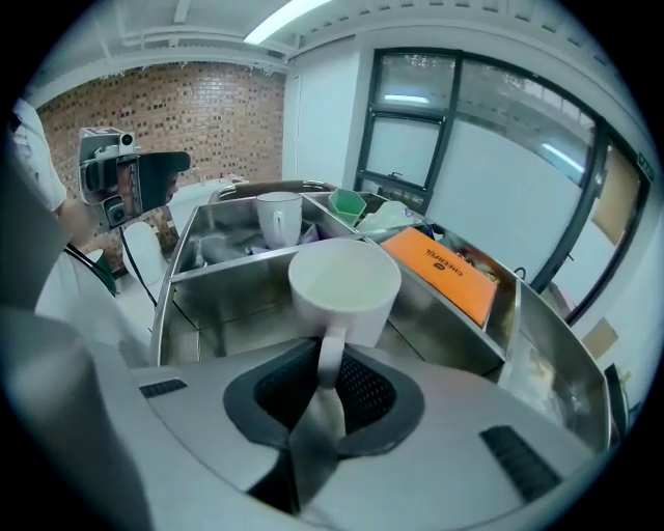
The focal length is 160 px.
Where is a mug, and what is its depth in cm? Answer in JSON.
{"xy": [280, 208], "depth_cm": 22.7}
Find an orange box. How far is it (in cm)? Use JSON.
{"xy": [467, 286], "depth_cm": 14.1}
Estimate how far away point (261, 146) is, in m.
2.006
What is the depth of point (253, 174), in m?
2.155
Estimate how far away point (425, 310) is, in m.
0.142
